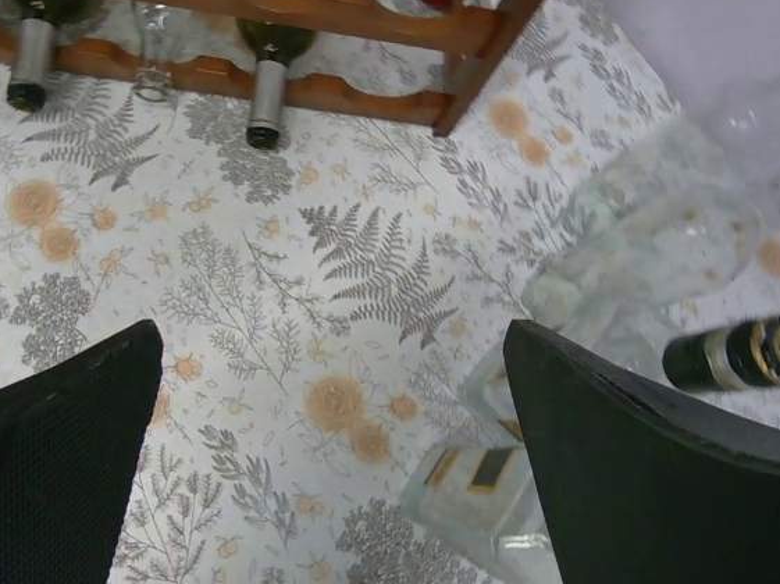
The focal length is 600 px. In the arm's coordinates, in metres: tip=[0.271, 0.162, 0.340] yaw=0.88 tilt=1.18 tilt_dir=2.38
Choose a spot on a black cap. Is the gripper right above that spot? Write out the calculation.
Black cap: pixel (24, 93)
Going straight down, the gripper lands at: (272, 407)
Gap right in the image ≈ -0.202 m
Gap up in the image ≈ 0.235 m
Image right, in the arm's axes = (cos(yaw), sin(yaw)) = (cos(0.88), sin(0.88)) = (0.637, 0.771)
Image up, in the arm's axes = (-sin(yaw), cos(yaw)) = (-0.771, 0.637)
Move = gap right * image right + gap up * image up = -0.202 * (0.637, 0.771) + 0.235 * (-0.771, 0.637) = (-0.310, -0.006) m
New position = tip + move = (0.271, 0.162) + (-0.310, -0.006) = (-0.039, 0.156) m
Distance to move = sqrt((-0.310)^2 + (-0.006)^2) = 0.310 m
Lined up (within 0.02 m)? 0.310 >= 0.02, so no
